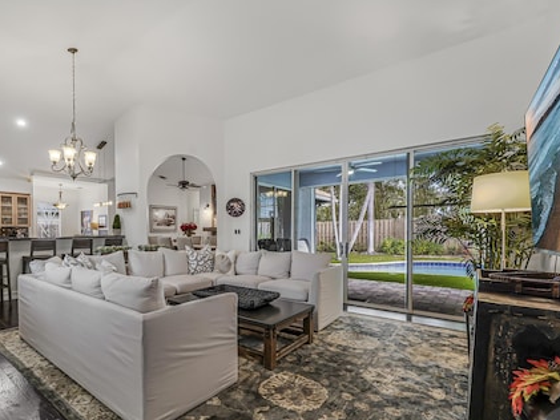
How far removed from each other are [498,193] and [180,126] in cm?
528

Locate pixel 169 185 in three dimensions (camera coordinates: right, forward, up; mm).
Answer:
(-3522, 9357, 733)

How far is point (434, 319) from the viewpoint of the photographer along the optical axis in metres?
4.38

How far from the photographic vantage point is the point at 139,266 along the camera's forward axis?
13.6ft

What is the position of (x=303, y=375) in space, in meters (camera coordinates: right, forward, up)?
(0.17, 2.47, -1.34)

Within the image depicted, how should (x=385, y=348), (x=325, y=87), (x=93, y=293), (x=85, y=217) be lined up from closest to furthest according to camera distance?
(x=93, y=293)
(x=385, y=348)
(x=325, y=87)
(x=85, y=217)

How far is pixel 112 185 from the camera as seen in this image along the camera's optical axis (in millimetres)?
8829

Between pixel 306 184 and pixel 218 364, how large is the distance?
4253mm

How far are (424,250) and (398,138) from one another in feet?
5.27

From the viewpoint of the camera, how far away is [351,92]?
5.22 metres

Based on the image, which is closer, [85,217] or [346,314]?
[346,314]

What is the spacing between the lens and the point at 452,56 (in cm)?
452

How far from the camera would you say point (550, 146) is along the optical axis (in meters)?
1.95

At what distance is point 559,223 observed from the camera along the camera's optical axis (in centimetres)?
182

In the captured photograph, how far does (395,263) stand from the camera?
220 inches

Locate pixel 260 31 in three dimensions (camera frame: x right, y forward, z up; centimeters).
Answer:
(-30, 392, 210)

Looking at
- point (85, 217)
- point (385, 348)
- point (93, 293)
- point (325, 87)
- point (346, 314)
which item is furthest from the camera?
point (85, 217)

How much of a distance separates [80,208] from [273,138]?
25.6ft

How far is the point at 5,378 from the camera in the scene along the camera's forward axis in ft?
6.73

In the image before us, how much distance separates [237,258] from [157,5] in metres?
3.39

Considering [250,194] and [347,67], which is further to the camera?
[250,194]

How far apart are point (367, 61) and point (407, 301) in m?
3.38

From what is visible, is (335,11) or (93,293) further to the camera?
(335,11)
